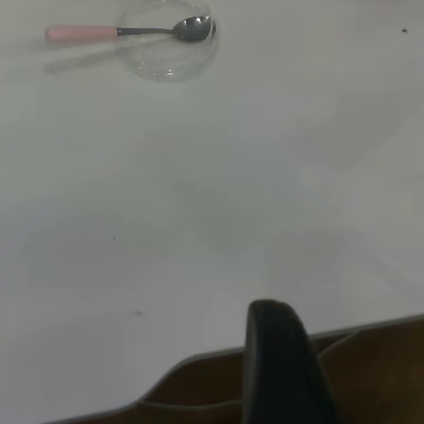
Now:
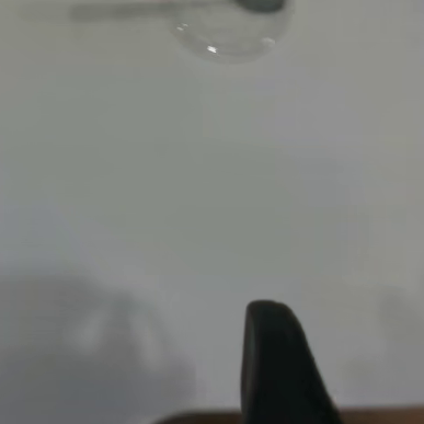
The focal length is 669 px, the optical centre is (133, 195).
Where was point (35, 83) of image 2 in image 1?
[23, 122]
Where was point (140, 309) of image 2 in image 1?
[140, 280]
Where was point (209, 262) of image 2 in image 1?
[193, 232]
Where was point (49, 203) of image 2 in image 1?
[48, 209]
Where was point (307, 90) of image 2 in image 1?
[245, 89]
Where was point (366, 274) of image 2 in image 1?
[331, 219]
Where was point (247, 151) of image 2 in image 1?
[206, 142]
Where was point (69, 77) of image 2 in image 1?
[49, 113]
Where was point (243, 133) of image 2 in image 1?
[200, 129]
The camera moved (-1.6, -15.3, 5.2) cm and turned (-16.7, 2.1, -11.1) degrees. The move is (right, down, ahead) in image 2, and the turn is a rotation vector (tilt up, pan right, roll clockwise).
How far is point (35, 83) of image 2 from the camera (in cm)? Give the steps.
Match in image 1: (23, 122)
Lens distortion: small
Corrected for the turn = (23, 122) rotated by (16.7, -2.1, 11.1) degrees = (25, -113)
Disparity in y = -113 - 83 = -196 px
Pixels from centre = -113 - 195 = -308 px
Depth = (focal length * move down - pixels from centre * move ahead) / disparity = (669 * (-15.3) - (-308) * 5.2) / (-196) = (-10235.7 - (-1601.6)) / (-196) = -8634.1 / (-196) = 44.1 cm
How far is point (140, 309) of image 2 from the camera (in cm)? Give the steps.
Match in image 1: (140, 280)
Lens distortion: small
Corrected for the turn = (140, 280) rotated by (16.7, -2.1, 11.1) degrees = (118, 82)
Disparity in y = 82 - 309 = -227 px
Pixels from centre = 82 - 195 = -113 px
Depth = (focal length * move down - pixels from centre * move ahead) / disparity = (669 * (-15.3) - (-113) * 5.2) / (-227) = (-10235.7 - (-587.6)) / (-227) = -9648.1 / (-227) = 42.5 cm
